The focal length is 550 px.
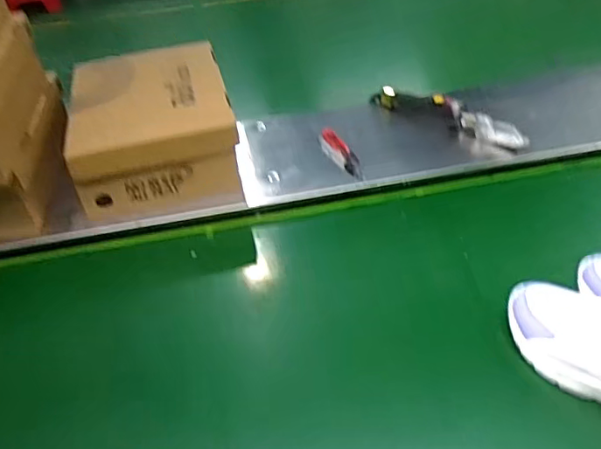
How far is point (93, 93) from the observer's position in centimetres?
83.5

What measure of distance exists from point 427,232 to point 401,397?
0.260 meters

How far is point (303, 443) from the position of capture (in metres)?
0.566

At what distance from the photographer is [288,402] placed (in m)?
0.585

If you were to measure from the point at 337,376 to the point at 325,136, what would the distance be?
0.455 meters

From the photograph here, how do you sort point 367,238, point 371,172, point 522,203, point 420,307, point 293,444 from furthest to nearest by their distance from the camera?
1. point 371,172
2. point 522,203
3. point 367,238
4. point 420,307
5. point 293,444

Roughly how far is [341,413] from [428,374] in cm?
10.4

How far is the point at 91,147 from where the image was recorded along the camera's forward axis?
2.419 feet

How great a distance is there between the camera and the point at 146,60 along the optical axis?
0.896m

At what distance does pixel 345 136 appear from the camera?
3.074 feet

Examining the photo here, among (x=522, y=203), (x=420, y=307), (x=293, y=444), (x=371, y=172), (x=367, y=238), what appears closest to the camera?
(x=293, y=444)

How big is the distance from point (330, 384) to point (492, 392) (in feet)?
0.562

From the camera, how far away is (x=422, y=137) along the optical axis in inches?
37.24

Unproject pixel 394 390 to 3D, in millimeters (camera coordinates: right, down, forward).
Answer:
(101, 178, 590)

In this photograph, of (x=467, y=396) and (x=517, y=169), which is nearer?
(x=467, y=396)

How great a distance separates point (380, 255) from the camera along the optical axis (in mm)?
717

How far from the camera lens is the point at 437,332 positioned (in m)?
0.633

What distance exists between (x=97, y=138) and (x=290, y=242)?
30.4cm

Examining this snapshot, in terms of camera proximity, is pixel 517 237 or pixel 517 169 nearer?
pixel 517 237

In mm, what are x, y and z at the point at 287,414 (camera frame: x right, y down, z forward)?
(-14, 202, 578)

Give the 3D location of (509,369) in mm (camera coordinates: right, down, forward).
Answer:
(228, 158, 603)

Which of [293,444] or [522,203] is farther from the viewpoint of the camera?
[522,203]

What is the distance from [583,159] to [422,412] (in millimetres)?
561
